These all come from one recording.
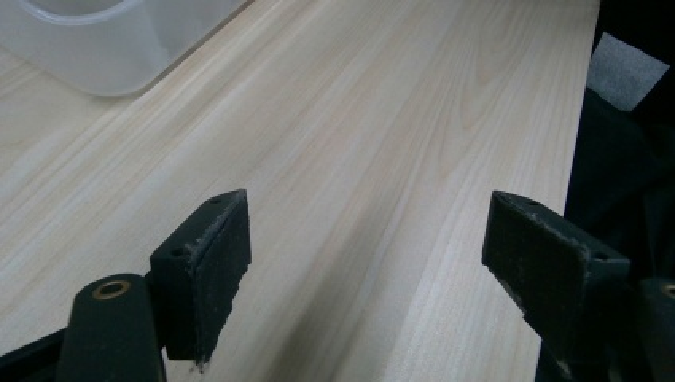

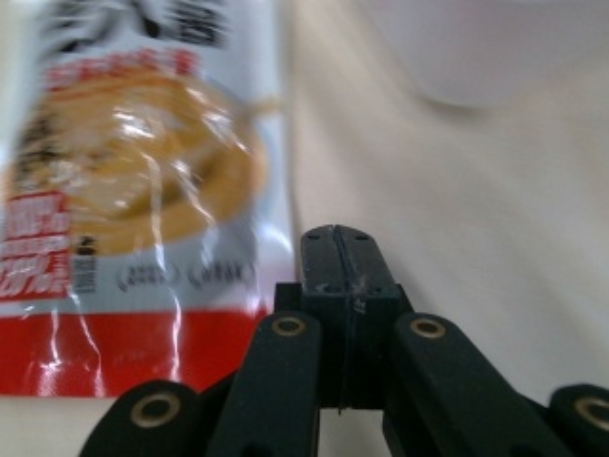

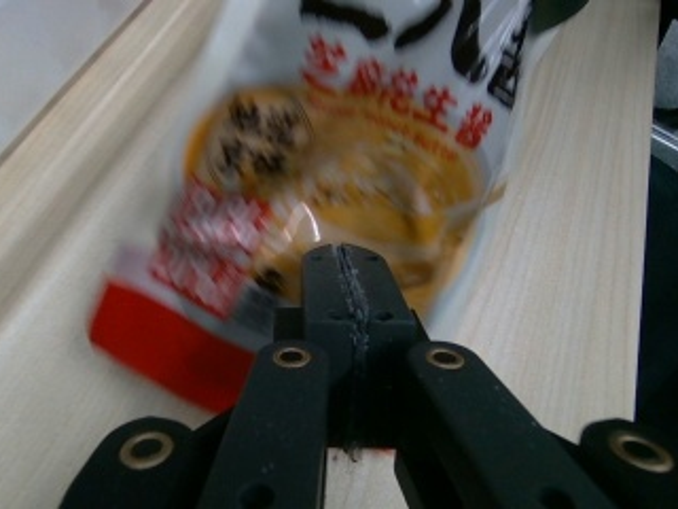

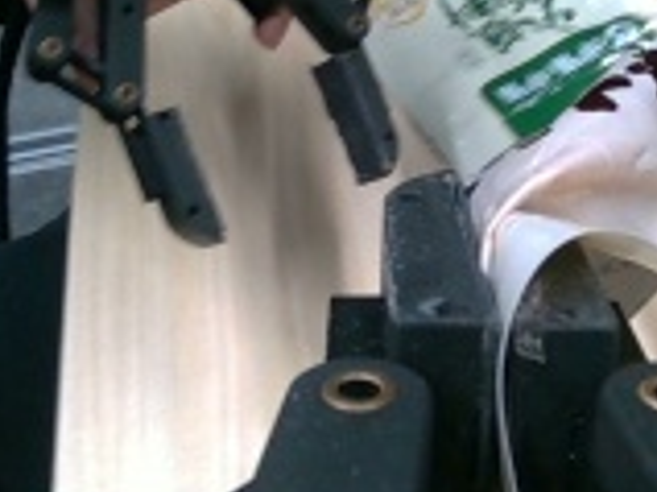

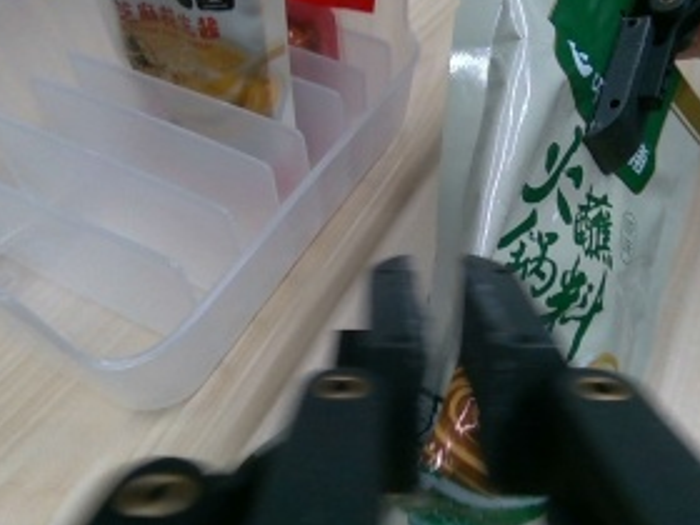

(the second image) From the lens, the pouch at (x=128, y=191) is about 115mm away.
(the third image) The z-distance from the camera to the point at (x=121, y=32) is 166mm.
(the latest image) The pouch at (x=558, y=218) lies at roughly 149mm from the camera.
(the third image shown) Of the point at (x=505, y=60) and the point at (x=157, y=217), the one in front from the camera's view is the point at (x=505, y=60).
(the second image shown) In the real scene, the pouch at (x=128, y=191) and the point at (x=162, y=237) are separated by 17mm, point to point.
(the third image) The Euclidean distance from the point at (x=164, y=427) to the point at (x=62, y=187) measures 113mm.
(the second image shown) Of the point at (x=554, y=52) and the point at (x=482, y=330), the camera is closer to the point at (x=482, y=330).
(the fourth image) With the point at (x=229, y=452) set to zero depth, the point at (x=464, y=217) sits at -180mm.
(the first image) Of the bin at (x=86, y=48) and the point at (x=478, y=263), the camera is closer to the bin at (x=86, y=48).
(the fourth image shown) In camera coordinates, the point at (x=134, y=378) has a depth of 303mm.
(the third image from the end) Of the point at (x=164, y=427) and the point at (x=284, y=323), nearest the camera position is the point at (x=164, y=427).
